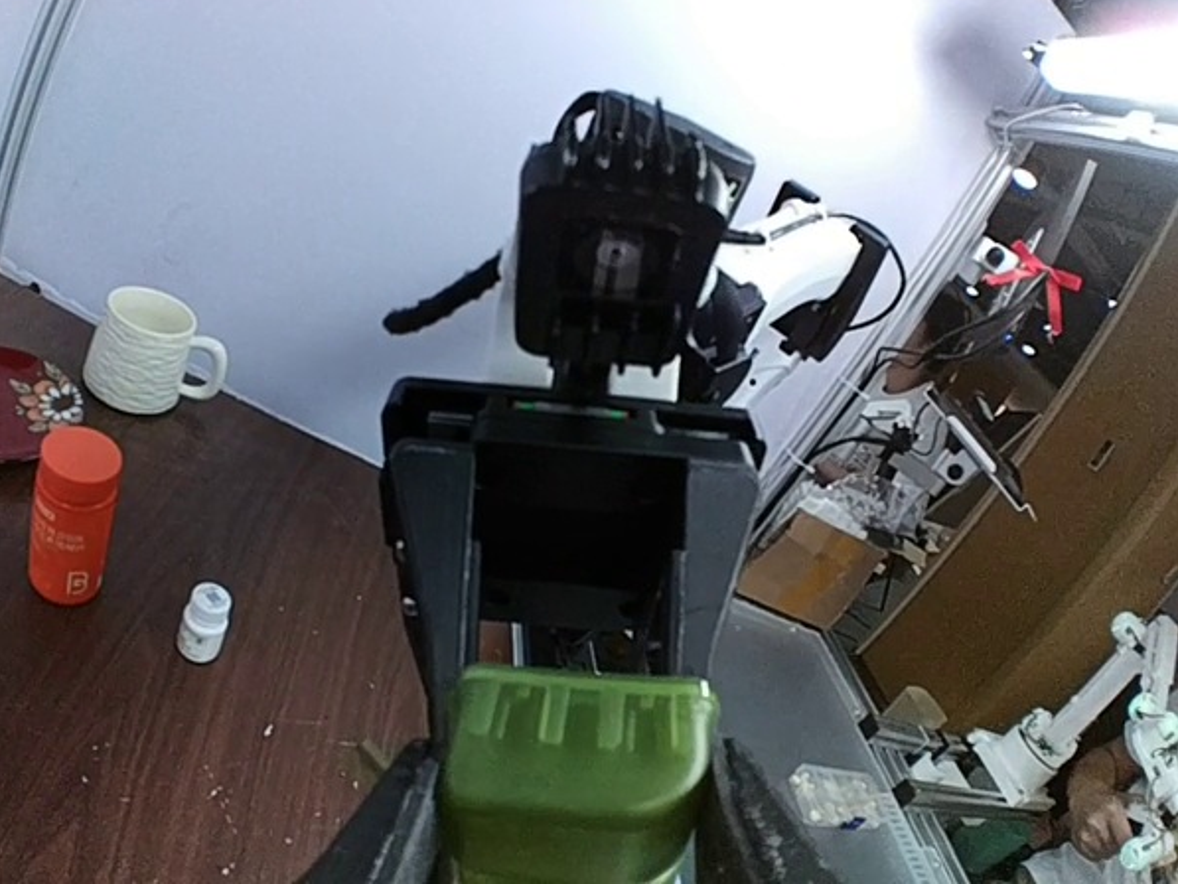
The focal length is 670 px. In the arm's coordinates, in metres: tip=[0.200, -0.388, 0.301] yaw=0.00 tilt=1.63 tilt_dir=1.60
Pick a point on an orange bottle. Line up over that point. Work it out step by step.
Orange bottle: pixel (72, 515)
Going straight down, the gripper lands at: (573, 774)
Offset right in the picture ≈ -0.213 m
Offset up in the picture ≈ 0.197 m
Picture right, in the arm's axes = (cos(yaw), sin(yaw)) = (cos(0.00), sin(0.00)) = (1.000, 0.000)
Picture up, in the arm's axes = (-sin(yaw), cos(yaw)) = (0.000, 1.000)
Move = offset right * picture right + offset up * picture up = -0.213 * (1.000, 0.000) + 0.197 * (0.000, 1.000) = (-0.213, 0.197) m
Goal = tip + move = (0.200, -0.388) + (-0.213, 0.197) = (-0.013, -0.191) m
Distance to move = sqrt((-0.213)^2 + 0.197^2) = 0.290 m
Lined up before moving (within 0.02 m)? 0.290 >= 0.02, so no
